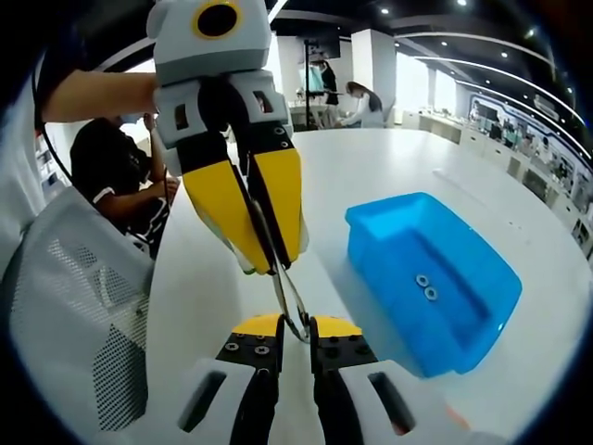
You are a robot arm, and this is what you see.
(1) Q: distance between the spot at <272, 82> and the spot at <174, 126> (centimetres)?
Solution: About 7.0 centimeters
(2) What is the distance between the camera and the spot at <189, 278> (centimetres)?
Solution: About 18.4 centimeters
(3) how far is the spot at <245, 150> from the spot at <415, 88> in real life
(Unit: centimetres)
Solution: About 531.3 centimeters
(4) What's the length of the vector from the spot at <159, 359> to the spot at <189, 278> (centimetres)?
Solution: About 9.6 centimeters
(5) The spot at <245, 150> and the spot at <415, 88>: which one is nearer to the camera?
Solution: The spot at <245, 150>
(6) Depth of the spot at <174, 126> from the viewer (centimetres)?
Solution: About 7.3 centimeters
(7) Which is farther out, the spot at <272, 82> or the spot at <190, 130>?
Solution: The spot at <272, 82>
